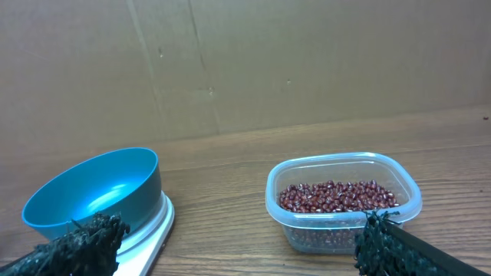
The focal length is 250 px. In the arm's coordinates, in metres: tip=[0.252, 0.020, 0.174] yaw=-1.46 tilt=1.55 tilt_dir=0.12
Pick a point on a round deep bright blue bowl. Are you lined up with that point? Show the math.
Round deep bright blue bowl: at (110, 185)
Where the gripper would land if lowered straight down: below the picture
Error right in the picture ≈ -0.250 m
Error up in the picture ≈ 0.260 m
Picture right, in the arm's axes = (cos(yaw), sin(yaw)) = (cos(-1.46), sin(-1.46)) = (0.111, -0.994)
Picture up, in the arm's axes = (-sin(yaw), cos(yaw)) = (0.994, 0.111)
Move = error right * picture right + error up * picture up = -0.250 * (0.111, -0.994) + 0.260 * (0.994, 0.111) = (0.231, 0.277) m
Target = tip + move = (0.252, 0.020) + (0.231, 0.277) = (0.483, 0.297) m
Length of the move = sqrt(0.231^2 + 0.277^2) = 0.361 m
Lined up (within 0.02 m)? 0.361 >= 0.02, so no
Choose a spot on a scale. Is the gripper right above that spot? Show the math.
Scale: at (142, 245)
Where the gripper would land if lowered straight down: below the picture
Error right in the picture ≈ -0.163 m
Error up in the picture ≈ 0.154 m
Picture right, in the arm's axes = (cos(yaw), sin(yaw)) = (cos(-1.46), sin(-1.46)) = (0.111, -0.994)
Picture up, in the arm's axes = (-sin(yaw), cos(yaw)) = (0.994, 0.111)
Move = error right * picture right + error up * picture up = -0.163 * (0.111, -0.994) + 0.154 * (0.994, 0.111) = (0.135, 0.179) m
Target = tip + move = (0.252, 0.020) + (0.135, 0.179) = (0.387, 0.199) m
Length of the move = sqrt(0.135^2 + 0.179^2) = 0.224 m
Lined up (within 0.02 m)? 0.224 >= 0.02, so no
